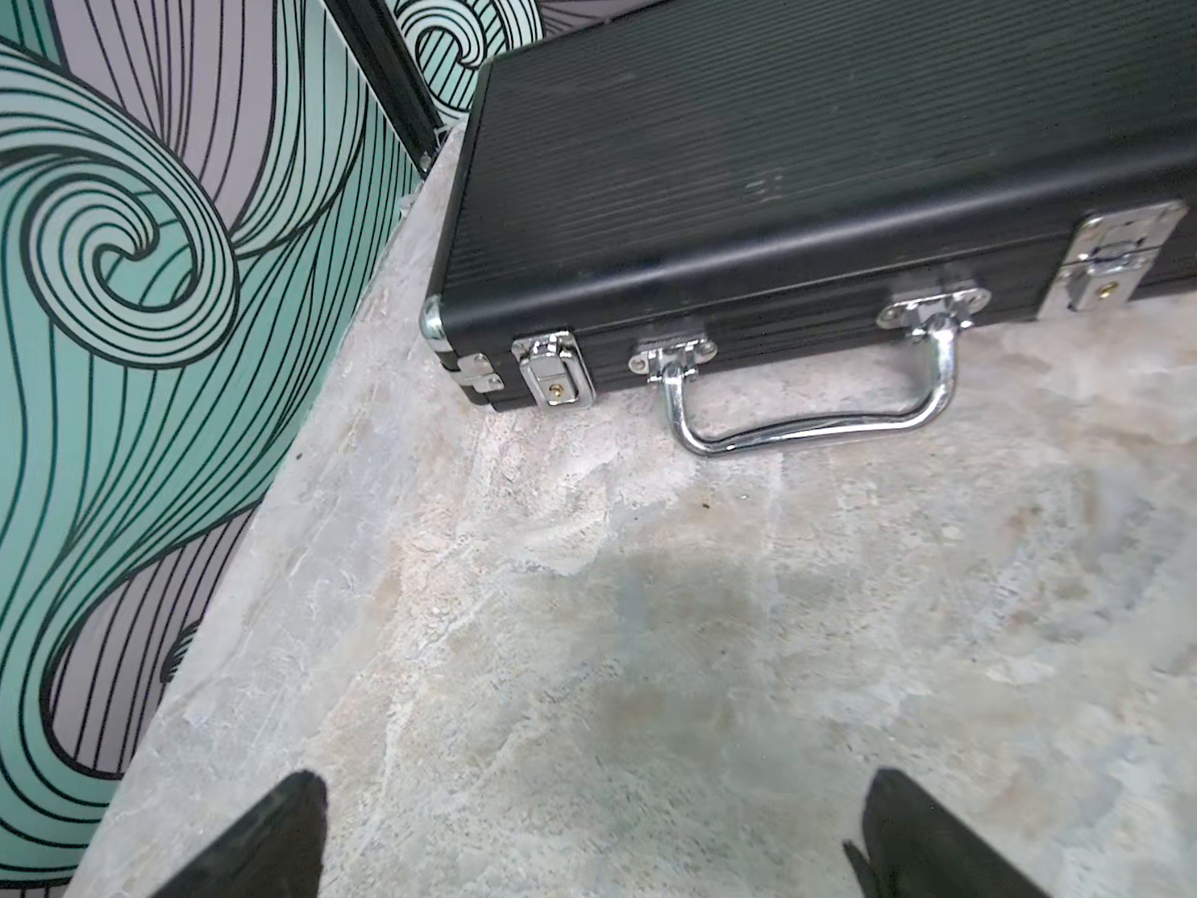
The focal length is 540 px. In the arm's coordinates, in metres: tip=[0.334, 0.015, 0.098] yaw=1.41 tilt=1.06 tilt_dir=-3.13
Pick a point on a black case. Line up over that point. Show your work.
Black case: at (833, 139)
Going straight down, the gripper lands at: (680, 814)
Error right in the image ≈ 0.085 m
Error up in the image ≈ 0.198 m
Image right, in the arm's axes = (cos(yaw), sin(yaw)) = (cos(1.41), sin(1.41)) = (0.160, 0.987)
Image up, in the arm's axes = (-sin(yaw), cos(yaw)) = (-0.987, 0.160)
Move = error right × image right + error up × image up = 0.085 × (0.160, 0.987) + 0.198 × (-0.987, 0.160) = (-0.182, 0.116) m
New position = tip + move = (0.334, 0.015) + (-0.182, 0.116) = (0.152, 0.131) m
Distance to move = √((-0.182)² + 0.116²) = 0.216 m
Already lined up (within 0.02 m)? 0.216 ≥ 0.02, so no
